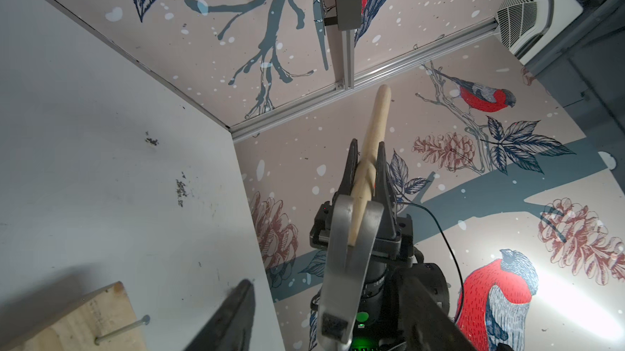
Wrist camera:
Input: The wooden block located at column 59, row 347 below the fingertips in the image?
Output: Yes.
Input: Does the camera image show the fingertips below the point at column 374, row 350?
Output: No.
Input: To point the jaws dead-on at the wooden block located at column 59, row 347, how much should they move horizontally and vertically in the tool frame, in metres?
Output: About 0.192 metres to the left and 0.106 metres down.
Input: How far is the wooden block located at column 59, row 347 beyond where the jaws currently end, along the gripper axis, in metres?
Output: Around 0.032 metres to go.
